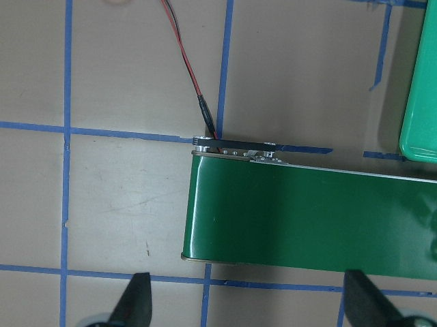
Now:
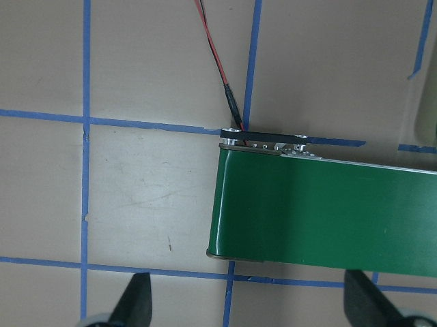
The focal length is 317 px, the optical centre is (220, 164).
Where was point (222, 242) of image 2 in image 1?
[196, 245]
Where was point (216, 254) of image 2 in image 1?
[190, 257]
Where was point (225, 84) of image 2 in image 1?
[199, 96]
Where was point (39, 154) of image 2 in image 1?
[21, 163]
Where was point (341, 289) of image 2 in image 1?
[317, 291]
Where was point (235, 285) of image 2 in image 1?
[212, 290]
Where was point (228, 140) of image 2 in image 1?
[200, 147]
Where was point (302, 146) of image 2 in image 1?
[272, 153]
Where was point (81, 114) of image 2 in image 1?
[62, 125]
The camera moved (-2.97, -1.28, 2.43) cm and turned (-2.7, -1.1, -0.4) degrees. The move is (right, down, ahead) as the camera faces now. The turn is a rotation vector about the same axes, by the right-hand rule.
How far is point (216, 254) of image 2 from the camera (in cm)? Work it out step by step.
Same point in image 1: (190, 257)
Lens distortion: small
Corrected for the turn = (190, 257) rotated by (2.7, 1.1, 0.4) degrees = (196, 241)
Disparity in x = 196 - 216 = -20 px
Pixels from centre = 196 - 220 = -24 px
Depth = (focal length * move right - pixels from centre * move ahead) / disparity = (317 * (-2.97) - (-24) * 2.43) / (-20) = (-941.49 - (-58.32)) / (-20) = -883.17 / (-20) = 44.2 cm
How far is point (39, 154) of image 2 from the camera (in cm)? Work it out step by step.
Same point in image 1: (21, 163)
Lens distortion: small
Corrected for the turn = (21, 163) rotated by (2.7, 1.1, 0.4) degrees = (29, 147)
Disparity in x = 29 - 39 = -10 px
Pixels from centre = 29 - 220 = -191 px
Depth = (focal length * move right - pixels from centre * move ahead) / disparity = (317 * (-2.97) - (-191) * 2.43) / (-10) = (-941.49 - (-464.13)) / (-10) = -477.36 / (-10) = 47.7 cm
